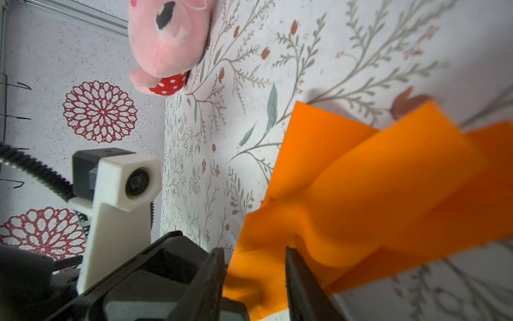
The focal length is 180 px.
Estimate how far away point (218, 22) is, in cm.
20.7
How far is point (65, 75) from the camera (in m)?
0.490
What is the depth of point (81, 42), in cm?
50.5
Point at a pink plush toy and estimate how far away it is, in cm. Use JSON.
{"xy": [168, 26], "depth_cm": 17.5}
